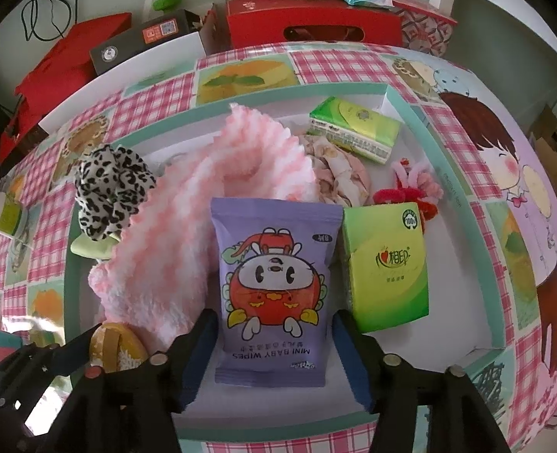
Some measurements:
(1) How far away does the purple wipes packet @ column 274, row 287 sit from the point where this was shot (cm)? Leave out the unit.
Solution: 10.2
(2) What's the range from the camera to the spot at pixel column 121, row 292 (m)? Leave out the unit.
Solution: 0.093
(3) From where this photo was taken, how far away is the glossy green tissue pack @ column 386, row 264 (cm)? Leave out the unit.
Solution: 10.6
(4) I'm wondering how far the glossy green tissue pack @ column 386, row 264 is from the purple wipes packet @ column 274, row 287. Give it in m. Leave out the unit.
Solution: 0.055
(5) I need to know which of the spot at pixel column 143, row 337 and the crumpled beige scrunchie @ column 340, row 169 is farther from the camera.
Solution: crumpled beige scrunchie @ column 340, row 169
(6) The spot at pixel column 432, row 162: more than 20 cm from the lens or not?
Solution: No
